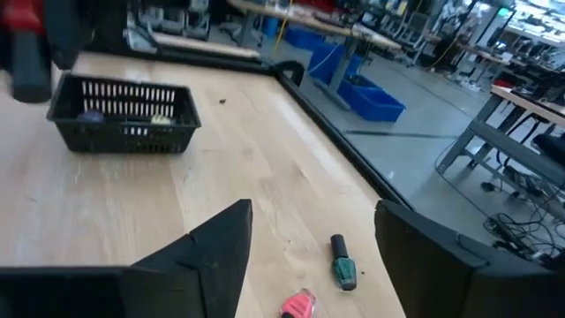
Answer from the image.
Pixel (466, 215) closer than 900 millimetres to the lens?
no
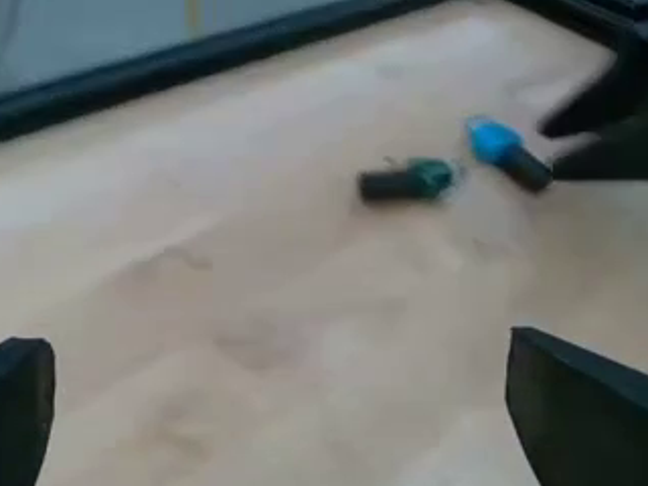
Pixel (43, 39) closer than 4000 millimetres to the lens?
yes
